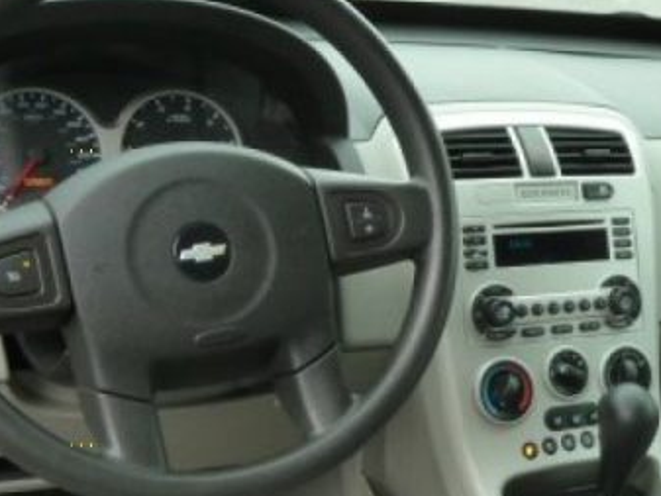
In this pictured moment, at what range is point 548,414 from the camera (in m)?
1.62

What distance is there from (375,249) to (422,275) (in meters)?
0.06

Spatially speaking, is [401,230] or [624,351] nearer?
[401,230]

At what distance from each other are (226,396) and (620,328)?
0.62 metres

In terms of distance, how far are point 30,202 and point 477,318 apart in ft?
2.02

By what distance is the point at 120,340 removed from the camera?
48.4 inches

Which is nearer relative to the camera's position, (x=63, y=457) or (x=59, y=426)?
(x=63, y=457)

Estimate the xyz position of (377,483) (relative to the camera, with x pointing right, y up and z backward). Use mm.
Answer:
(70, -352, -1780)

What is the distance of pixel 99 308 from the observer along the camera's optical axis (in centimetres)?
122

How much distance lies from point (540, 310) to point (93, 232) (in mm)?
676

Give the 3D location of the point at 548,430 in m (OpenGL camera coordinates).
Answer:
(0.30, -0.25, -1.62)

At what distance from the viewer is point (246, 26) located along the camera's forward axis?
1.46 meters

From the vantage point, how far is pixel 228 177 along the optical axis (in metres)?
1.28

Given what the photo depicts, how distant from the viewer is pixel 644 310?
1.71 metres

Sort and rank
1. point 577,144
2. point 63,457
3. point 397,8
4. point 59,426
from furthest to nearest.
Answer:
point 397,8, point 577,144, point 59,426, point 63,457

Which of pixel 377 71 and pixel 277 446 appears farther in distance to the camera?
pixel 277 446

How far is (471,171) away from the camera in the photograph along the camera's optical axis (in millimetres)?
1678

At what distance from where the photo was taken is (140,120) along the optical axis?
1.55m

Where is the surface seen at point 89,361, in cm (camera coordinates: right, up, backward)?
(-24, -12, -124)

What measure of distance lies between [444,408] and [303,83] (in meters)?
0.46

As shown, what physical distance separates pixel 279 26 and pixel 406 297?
0.40 metres

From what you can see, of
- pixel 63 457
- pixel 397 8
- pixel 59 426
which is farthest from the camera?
pixel 397 8

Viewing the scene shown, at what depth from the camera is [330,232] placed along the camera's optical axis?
1.33m
